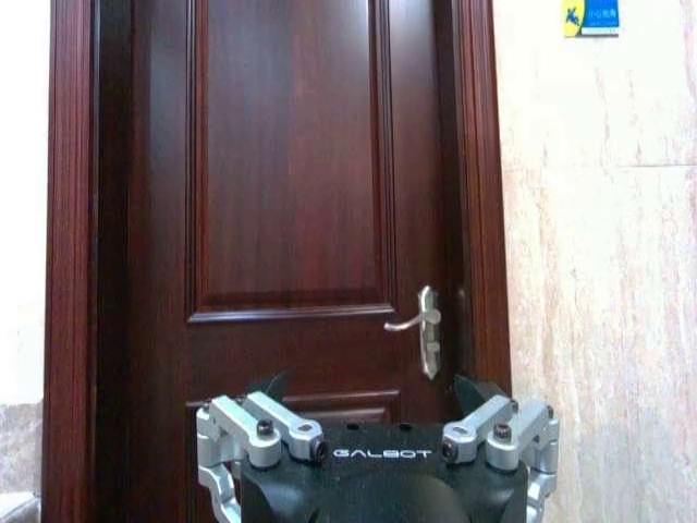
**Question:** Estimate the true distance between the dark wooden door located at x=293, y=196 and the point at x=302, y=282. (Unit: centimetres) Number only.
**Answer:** 14.1

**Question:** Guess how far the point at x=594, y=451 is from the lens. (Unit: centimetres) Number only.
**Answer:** 67.1

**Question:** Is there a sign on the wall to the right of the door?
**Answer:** Yes, there is a small blue and yellow sign high on the wall.

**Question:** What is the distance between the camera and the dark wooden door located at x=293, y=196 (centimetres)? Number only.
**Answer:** 77.0

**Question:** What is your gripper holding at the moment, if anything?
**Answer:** Your gripper isn't holding anything.

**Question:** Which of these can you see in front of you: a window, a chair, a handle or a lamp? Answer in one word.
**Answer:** Handle

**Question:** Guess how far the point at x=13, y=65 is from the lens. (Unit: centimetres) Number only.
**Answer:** 65.4

